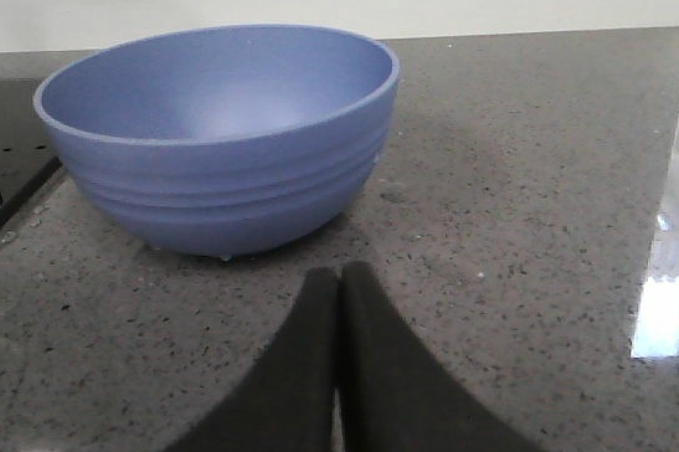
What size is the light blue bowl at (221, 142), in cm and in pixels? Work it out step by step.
Actual size ≈ 12.0 cm
Edges: (62, 161), (388, 121)
Size in pixels = √((388 − 62)² + (161 − 121)²) = 328 px
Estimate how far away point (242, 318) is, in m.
0.23
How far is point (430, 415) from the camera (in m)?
0.07
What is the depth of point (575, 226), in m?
0.27
